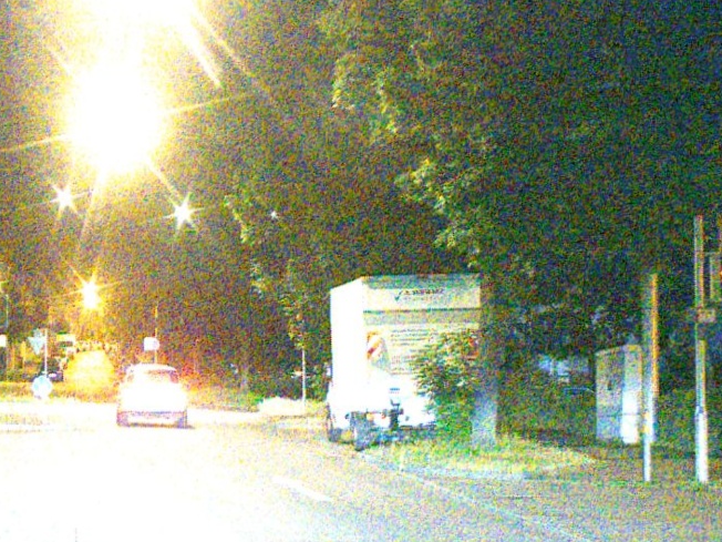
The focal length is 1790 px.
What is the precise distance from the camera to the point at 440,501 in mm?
21494

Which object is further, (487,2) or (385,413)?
(385,413)

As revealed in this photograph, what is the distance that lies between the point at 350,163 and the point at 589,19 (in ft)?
48.2

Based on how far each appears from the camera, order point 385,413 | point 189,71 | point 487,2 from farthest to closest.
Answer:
point 189,71, point 385,413, point 487,2

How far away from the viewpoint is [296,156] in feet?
143

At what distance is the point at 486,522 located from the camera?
18.3m

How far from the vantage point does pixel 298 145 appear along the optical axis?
4367cm

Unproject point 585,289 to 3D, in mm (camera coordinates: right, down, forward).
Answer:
(6752, 574, 55697)

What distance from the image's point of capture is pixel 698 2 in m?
28.7

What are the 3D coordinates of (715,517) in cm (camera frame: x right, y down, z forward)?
(359, 239, 1873)

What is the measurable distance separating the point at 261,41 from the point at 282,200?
12.1 ft

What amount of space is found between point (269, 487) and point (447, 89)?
27.8ft

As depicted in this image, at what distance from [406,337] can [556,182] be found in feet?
19.6

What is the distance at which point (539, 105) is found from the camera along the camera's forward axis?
96.4 ft

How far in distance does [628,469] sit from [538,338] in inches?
1181

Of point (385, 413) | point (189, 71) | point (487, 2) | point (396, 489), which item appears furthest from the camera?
point (189, 71)

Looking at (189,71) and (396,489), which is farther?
(189,71)

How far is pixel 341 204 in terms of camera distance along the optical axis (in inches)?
1675

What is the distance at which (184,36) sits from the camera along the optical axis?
45644 millimetres

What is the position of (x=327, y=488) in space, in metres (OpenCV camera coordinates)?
(-0.44, 2.72, 23.59)

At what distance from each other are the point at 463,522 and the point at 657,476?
715cm

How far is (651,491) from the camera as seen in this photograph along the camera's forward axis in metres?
22.4
